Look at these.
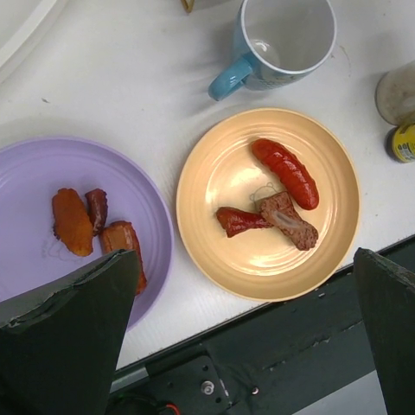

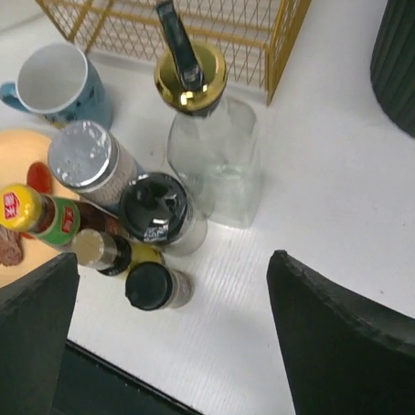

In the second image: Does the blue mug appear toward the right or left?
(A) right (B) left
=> B
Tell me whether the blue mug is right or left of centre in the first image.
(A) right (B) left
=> A
